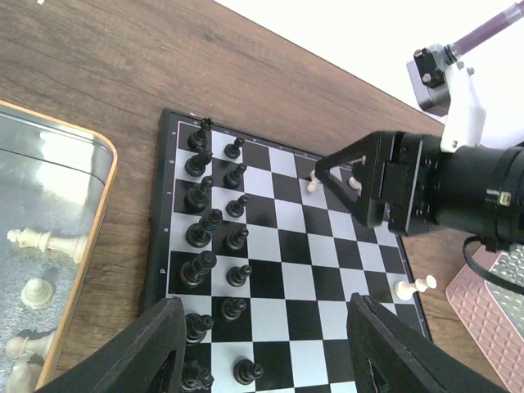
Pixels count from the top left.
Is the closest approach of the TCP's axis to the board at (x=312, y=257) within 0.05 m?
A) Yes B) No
B)
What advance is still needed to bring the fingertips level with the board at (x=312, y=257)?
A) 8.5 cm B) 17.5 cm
B)
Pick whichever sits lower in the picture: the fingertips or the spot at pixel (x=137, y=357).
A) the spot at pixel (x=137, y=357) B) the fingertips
A)
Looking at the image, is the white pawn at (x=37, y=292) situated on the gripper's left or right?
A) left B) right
A)
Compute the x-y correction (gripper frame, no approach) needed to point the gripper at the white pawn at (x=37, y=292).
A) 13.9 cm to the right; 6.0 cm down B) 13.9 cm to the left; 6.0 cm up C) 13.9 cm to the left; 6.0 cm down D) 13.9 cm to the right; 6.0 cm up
C)
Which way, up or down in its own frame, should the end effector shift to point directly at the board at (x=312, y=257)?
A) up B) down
B)
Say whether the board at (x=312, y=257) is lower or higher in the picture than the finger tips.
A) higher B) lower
A)
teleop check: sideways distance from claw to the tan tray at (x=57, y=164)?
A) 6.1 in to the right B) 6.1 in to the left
B)
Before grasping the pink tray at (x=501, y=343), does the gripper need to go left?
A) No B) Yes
A)
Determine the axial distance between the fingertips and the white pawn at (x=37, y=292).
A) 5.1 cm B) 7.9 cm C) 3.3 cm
B)
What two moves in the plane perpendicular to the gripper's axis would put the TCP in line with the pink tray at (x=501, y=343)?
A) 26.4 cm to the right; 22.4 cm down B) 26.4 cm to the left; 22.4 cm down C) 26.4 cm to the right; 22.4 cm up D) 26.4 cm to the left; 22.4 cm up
A)
